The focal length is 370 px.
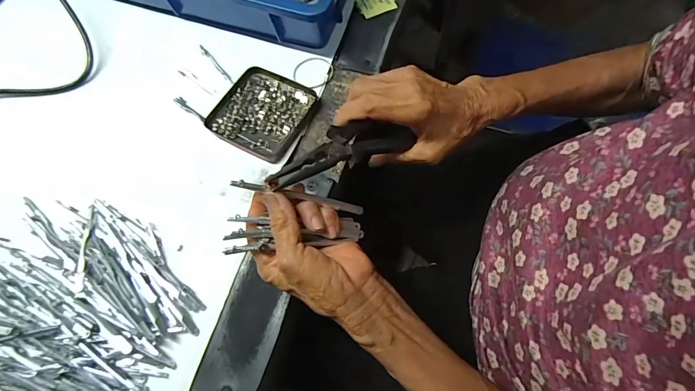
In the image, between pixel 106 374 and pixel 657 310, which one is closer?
pixel 657 310

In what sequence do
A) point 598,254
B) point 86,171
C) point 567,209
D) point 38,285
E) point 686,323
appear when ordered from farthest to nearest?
point 86,171, point 38,285, point 567,209, point 598,254, point 686,323

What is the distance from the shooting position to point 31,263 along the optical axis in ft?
1.198

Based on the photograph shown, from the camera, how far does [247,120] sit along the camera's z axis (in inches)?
16.24

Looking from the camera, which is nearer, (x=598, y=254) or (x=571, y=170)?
(x=598, y=254)

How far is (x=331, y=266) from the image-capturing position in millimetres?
256

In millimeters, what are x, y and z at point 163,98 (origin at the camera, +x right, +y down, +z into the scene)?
(-219, -115, 439)

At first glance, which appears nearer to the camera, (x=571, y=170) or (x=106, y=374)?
(x=571, y=170)

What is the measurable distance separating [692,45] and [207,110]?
1.462ft

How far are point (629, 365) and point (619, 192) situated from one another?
108mm

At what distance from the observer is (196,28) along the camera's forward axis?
1.567 feet

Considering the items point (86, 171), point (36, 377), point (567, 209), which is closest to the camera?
point (567, 209)

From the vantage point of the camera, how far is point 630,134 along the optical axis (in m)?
0.258

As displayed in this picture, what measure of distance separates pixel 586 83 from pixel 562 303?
0.674 feet

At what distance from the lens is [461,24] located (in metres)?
1.379

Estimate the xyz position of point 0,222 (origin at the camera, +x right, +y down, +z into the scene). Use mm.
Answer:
(-368, 29, 390)

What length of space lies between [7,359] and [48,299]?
5.5 cm

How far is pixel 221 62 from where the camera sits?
0.451 metres

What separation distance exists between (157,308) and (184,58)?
1.000 ft

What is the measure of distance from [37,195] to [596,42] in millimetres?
1521

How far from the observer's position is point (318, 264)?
25.2 cm

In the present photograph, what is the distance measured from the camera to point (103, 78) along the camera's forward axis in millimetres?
467

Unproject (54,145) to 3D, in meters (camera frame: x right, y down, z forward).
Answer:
(-0.343, -0.059, 0.431)
